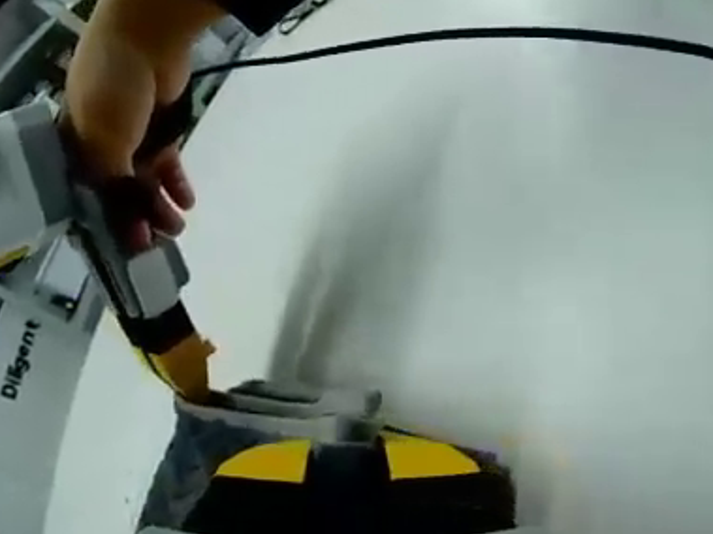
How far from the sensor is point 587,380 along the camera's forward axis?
0.133 m

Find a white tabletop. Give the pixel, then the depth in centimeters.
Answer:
[582, 301], 15.0 centimeters

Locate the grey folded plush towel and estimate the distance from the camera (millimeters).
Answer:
(281, 412), 166 millimeters

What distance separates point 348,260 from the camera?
0.270 m

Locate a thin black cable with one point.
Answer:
(563, 34)

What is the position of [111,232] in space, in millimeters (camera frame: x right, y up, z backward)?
(-108, 15, -154)

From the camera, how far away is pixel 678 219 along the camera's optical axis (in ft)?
0.425

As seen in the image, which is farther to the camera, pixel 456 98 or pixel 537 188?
pixel 456 98

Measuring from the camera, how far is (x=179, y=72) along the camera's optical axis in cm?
16.4

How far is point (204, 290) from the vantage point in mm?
424

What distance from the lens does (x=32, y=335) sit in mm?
1873

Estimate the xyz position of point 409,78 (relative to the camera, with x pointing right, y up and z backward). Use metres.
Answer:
(0.049, 0.173, -0.337)

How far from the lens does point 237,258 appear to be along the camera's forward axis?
0.400m

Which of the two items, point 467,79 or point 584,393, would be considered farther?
point 467,79

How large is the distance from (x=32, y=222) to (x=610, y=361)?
0.247m

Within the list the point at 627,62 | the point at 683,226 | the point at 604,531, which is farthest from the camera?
the point at 627,62

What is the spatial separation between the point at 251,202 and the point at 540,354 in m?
0.371

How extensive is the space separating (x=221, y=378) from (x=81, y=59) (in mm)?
262

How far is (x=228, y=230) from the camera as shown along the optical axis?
0.457 meters

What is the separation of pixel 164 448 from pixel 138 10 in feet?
1.198
